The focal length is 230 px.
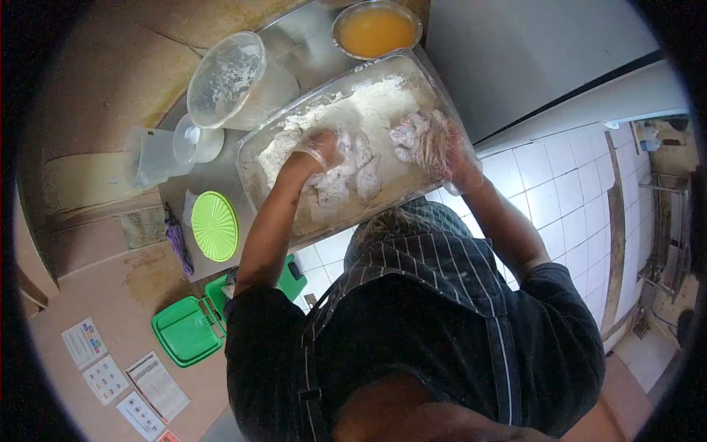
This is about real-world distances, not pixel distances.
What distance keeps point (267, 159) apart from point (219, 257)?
1.351ft

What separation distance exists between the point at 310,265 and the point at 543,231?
5.873ft

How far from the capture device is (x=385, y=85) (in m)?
0.511

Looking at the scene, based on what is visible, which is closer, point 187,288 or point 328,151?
point 328,151

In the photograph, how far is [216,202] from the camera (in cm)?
66.4

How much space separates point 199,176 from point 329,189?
59.2 centimetres

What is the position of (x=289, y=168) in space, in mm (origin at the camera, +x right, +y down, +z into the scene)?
(-124, -94, 370)

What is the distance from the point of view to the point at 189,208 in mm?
712

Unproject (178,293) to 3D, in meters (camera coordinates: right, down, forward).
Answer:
(-1.359, 0.521, 1.217)

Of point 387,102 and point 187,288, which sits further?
point 187,288

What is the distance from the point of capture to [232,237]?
68.2 centimetres

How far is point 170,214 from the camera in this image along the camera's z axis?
0.744m

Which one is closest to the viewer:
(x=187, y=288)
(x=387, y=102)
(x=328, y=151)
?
(x=328, y=151)

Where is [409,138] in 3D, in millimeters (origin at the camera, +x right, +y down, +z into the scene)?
(98, -170, 428)

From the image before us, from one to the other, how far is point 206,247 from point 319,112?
0.652 metres

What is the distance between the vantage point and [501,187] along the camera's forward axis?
4.511ft

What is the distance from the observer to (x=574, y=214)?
1.218 meters

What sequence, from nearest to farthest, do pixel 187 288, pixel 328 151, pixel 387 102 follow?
1. pixel 328 151
2. pixel 387 102
3. pixel 187 288

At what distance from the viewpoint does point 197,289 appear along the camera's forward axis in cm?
127.0

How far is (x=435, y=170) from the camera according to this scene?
40.8cm

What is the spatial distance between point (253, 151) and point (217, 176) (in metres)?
0.272

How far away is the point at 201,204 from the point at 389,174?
68.0 cm
